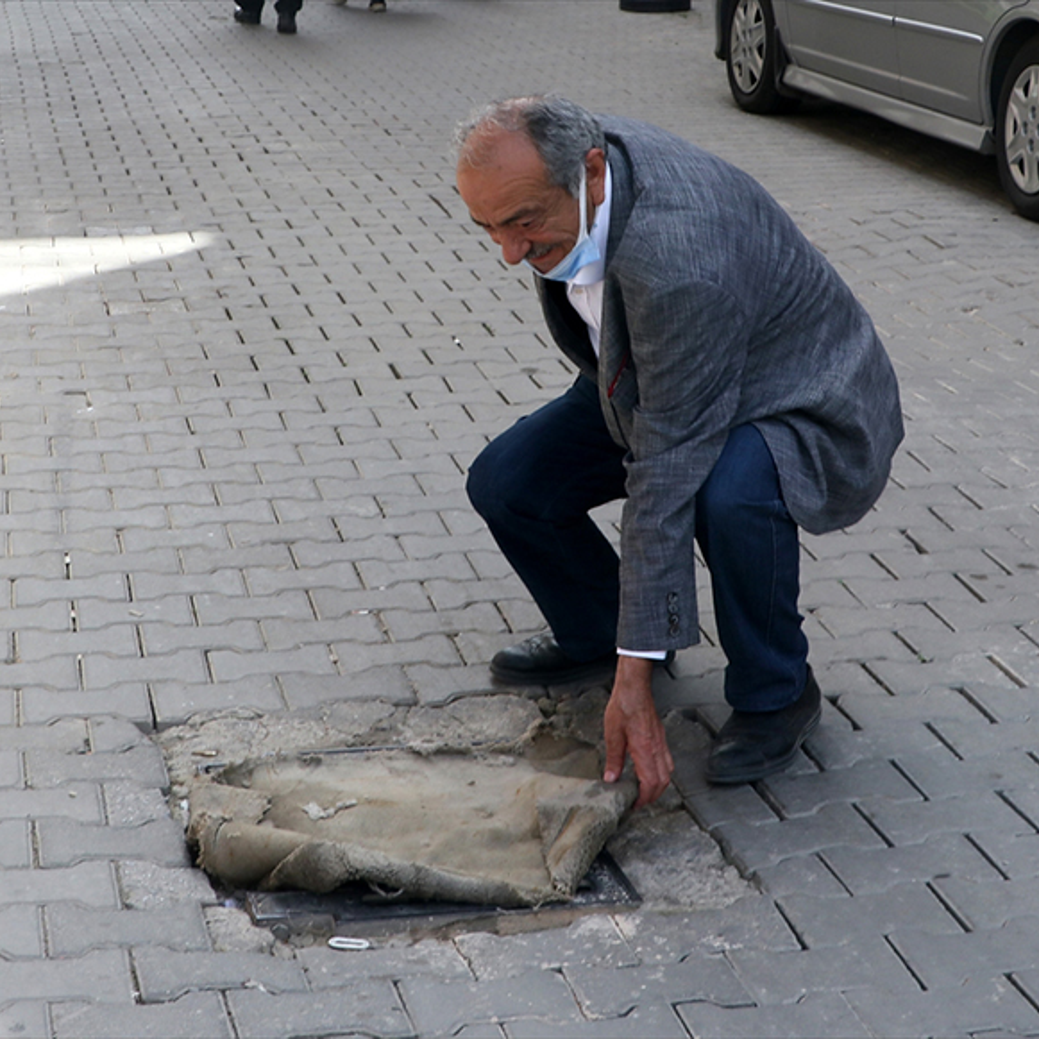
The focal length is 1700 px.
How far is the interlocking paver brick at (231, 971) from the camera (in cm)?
287.1
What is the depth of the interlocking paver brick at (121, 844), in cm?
324.6
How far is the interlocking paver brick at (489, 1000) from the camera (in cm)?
282.6
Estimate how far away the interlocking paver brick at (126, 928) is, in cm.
297.5
